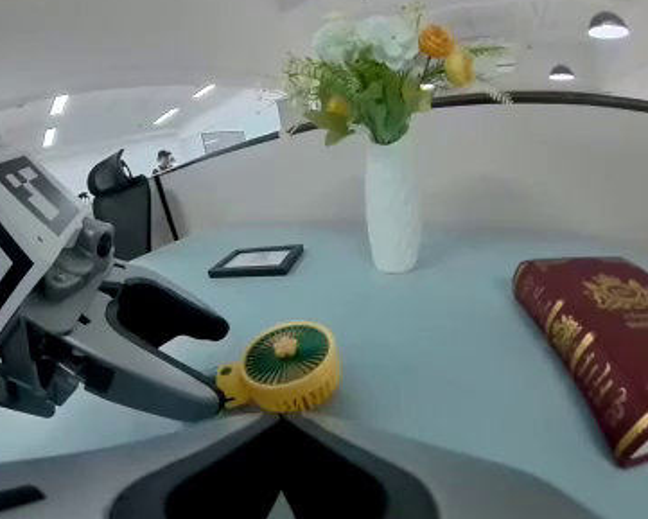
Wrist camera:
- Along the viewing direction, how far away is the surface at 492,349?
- Somewhere near 22.4 centimetres.
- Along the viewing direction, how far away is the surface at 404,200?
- Somewhere near 34.5 centimetres.
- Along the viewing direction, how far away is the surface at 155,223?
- Somewhere near 108.2 centimetres.
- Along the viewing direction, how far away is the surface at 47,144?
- Somewhere near 281.9 centimetres.
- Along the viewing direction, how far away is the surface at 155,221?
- Somewhere near 108.1 centimetres.
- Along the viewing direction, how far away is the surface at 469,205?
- Somewhere near 53.4 centimetres.
